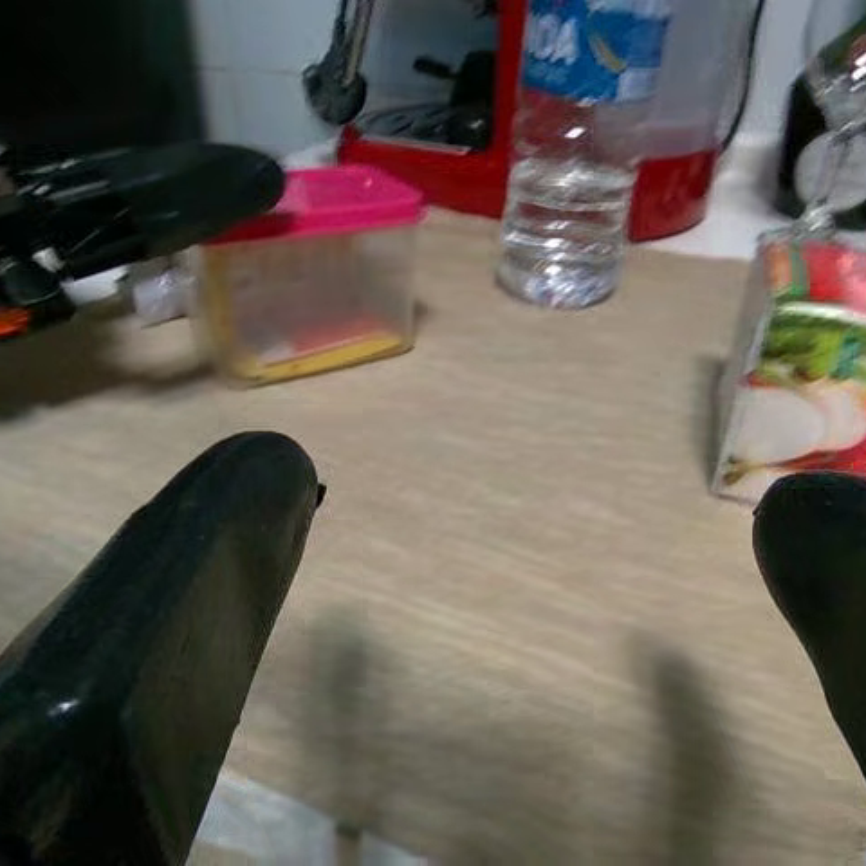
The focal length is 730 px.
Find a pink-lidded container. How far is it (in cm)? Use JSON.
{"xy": [307, 296], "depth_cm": 25.7}
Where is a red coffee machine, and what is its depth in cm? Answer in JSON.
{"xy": [448, 148], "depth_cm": 45.2}
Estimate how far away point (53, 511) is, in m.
0.204
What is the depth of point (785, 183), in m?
0.474
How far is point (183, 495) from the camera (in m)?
0.076
